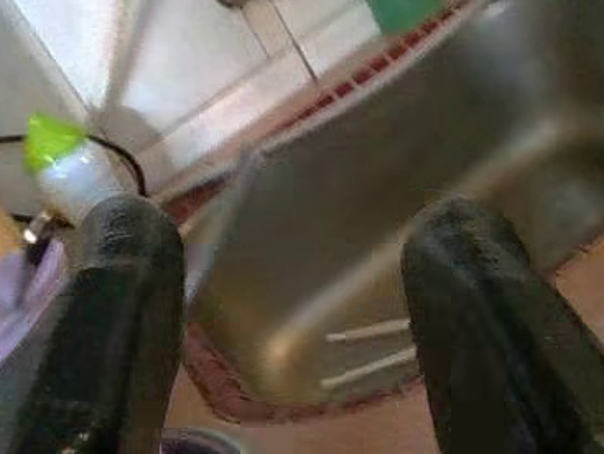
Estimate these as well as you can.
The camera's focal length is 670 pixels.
farther from lens, pixel (438, 267) or pixel (278, 298) ... pixel (278, 298)
larger camera distance pixel (109, 310) or pixel (353, 268) ... pixel (353, 268)
pixel (160, 91) depth (from camera) ... 0.570 m
estimated depth of pixel (380, 163) ... 0.561 m
